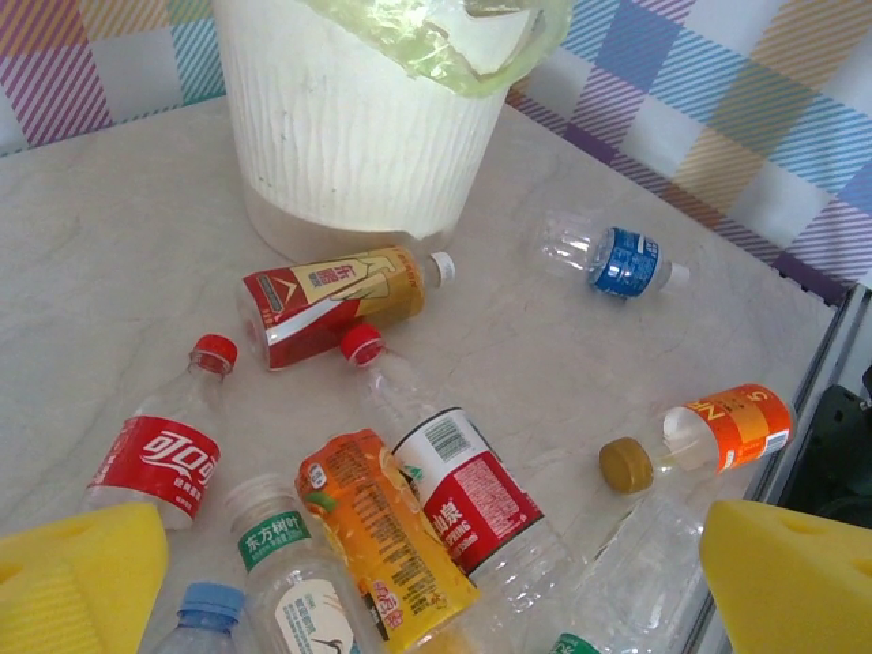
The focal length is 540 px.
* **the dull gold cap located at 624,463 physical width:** 3.8 cm
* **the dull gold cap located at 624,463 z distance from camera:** 39.2 cm
